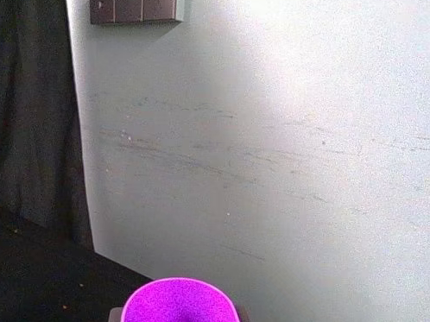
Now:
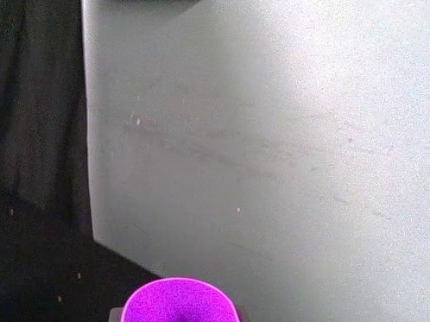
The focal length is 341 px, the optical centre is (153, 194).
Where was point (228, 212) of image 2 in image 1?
[219, 218]
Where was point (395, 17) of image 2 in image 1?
[350, 31]
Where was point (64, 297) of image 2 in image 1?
[68, 306]
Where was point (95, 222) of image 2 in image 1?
[95, 236]
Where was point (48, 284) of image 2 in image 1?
[52, 295]
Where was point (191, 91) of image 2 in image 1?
[175, 107]
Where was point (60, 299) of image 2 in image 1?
[64, 308]
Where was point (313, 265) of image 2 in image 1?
[302, 262]
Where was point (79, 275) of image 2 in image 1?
[81, 286]
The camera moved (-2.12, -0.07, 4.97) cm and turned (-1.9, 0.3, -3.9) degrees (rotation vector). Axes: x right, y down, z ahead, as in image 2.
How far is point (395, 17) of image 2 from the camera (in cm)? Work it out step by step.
In image 1: (350, 31)
Lens distortion: small
With the camera's turn undone = (350, 31) rotated by (1.9, -0.3, 3.9) degrees = (362, 31)
Disparity in x = 362 - 395 = -33 px
Pixels from centre = 362 - 153 = 209 px
Depth = (focal length * move right - pixels from centre * move ahead) / disparity = (341 * (-2.12) - 209 * 4.97) / (-33) = (-722.92 - 1038.73) / (-33) = -1761.65 / (-33) = 53.4 cm
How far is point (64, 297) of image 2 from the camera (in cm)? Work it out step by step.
In image 1: (68, 306)
Lens distortion: small
With the camera's turn undone = (68, 306) rotated by (1.9, -0.3, 3.9) degrees = (60, 288)
Disparity in y = 288 - 297 = -9 px, too small to triangulate
Depth by eye: about 51.2 cm
